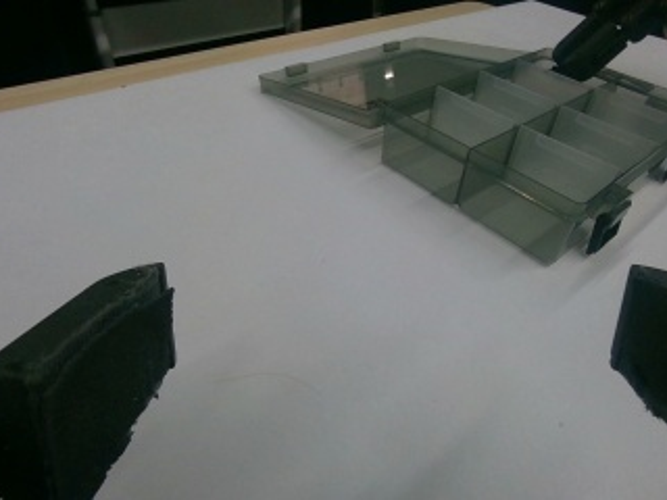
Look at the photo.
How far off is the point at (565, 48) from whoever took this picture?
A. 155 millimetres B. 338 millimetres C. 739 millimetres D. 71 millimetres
B. 338 millimetres
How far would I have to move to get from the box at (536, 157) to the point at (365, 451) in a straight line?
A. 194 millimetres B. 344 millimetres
A. 194 millimetres
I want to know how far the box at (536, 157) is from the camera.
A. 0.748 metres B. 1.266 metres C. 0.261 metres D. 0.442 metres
C. 0.261 metres
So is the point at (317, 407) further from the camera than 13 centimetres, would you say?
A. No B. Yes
B. Yes
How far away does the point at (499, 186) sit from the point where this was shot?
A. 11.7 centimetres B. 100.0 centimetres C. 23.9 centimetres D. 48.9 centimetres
C. 23.9 centimetres
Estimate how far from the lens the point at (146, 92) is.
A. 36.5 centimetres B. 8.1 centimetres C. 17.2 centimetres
A. 36.5 centimetres
